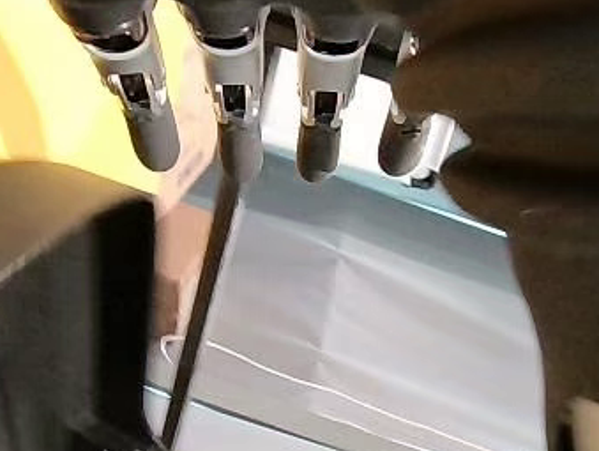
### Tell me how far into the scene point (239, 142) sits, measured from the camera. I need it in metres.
From the viewpoint of this photo, point (239, 142) is 0.180 m away.

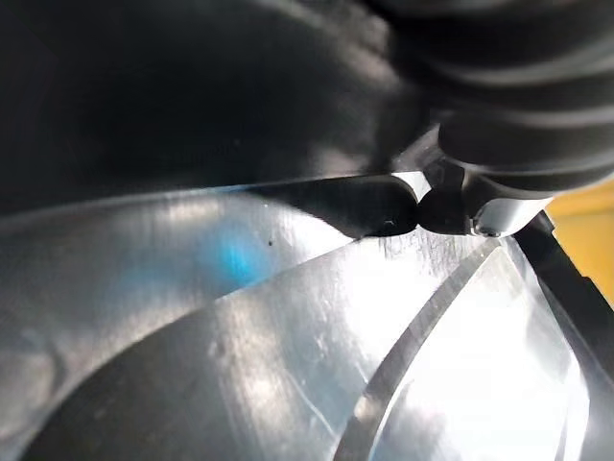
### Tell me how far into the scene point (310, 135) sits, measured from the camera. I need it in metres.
From the viewpoint of this photo, point (310, 135) is 0.068 m away.

